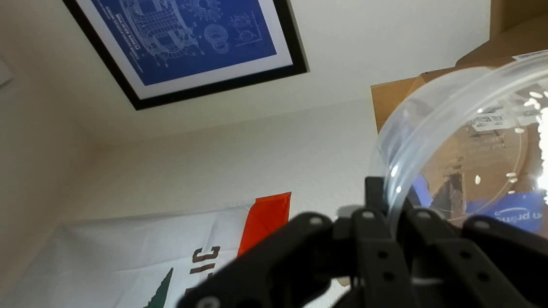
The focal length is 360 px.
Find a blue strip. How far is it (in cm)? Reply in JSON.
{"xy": [507, 214], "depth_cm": 19.8}
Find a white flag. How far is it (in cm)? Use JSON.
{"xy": [131, 256], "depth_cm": 105.3}
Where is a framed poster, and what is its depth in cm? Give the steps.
Position in the image: (194, 31)
Edges: (93, 47), (302, 47)
Span in pixels = 302 - 93 = 209 px
True span ≈ 79.0 cm
Distance from the camera = focal length · true span / span in pixels = 360 · 79.0 / 209 = 136.1 cm
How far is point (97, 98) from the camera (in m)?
1.473
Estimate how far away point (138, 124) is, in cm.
153.4
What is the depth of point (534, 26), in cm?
102.4
